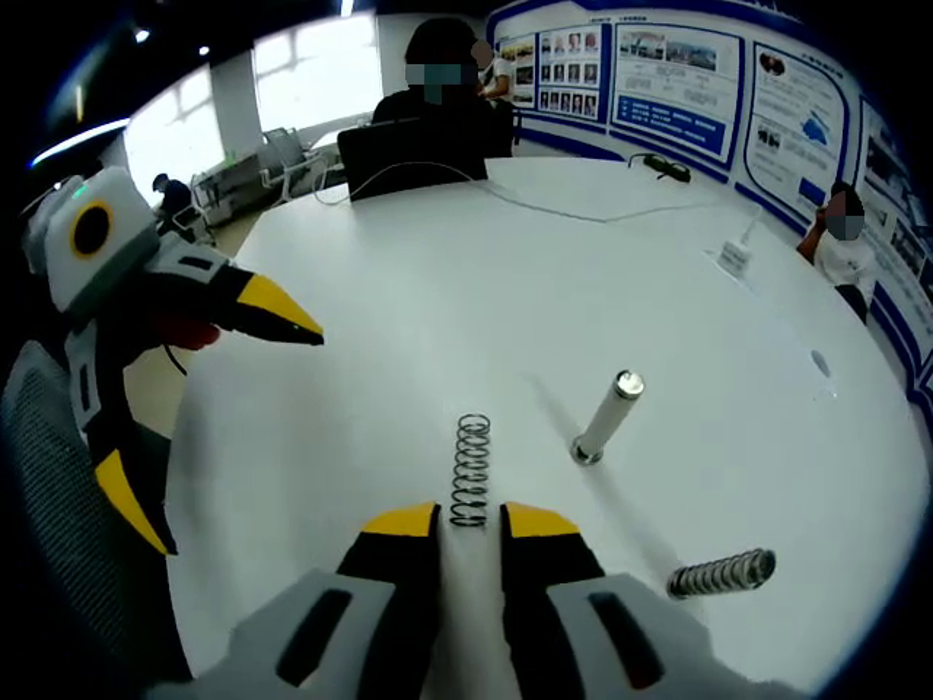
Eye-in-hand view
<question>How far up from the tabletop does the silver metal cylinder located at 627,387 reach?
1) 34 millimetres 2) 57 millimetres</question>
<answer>2</answer>
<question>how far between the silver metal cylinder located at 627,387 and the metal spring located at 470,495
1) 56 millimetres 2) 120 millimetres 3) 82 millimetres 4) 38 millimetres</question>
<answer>3</answer>
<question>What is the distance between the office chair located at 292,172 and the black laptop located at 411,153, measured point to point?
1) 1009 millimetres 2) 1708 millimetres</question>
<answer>2</answer>
